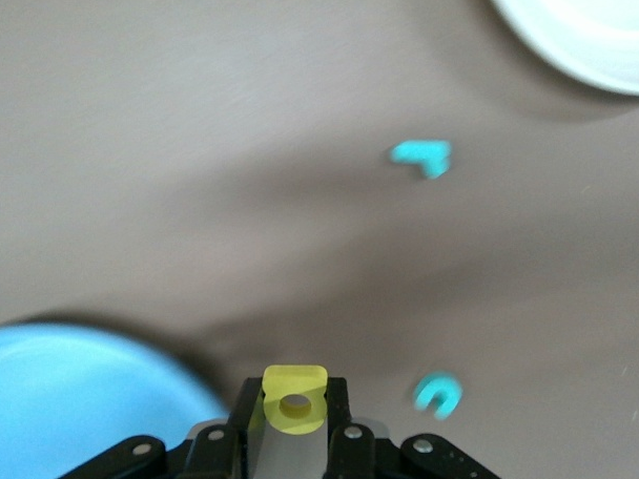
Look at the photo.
Operator: How far from the camera would you say the blue plate at pixel (75, 400) is?
(1) 34 cm
(2) 51 cm
(3) 22 cm
Robot: 3
Operator: How far from the camera would you say the point at (512, 257) is?
(1) 38 cm
(2) 23 cm
(3) 14 cm
Robot: 2
Operator: How far from the camera would you say the point at (212, 50) is?
(1) 19 cm
(2) 28 cm
(3) 40 cm
Robot: 1
Operator: How far from the camera would you say the point at (306, 443) is?
(1) 38 cm
(2) 25 cm
(3) 16 cm
Robot: 2
Operator: How far from the camera would you say the point at (211, 80) is?
(1) 41 cm
(2) 20 cm
Robot: 2
Operator: How far from the camera would you say the point at (18, 282) is?
(1) 21 cm
(2) 5 cm
(3) 3 cm
(4) 11 cm
Robot: 1
Operator: What distance is there between the point at (512, 257) and the blue plate at pixel (75, 400)?
(1) 6 cm
(2) 26 cm
(3) 3 cm
(4) 13 cm
Robot: 2
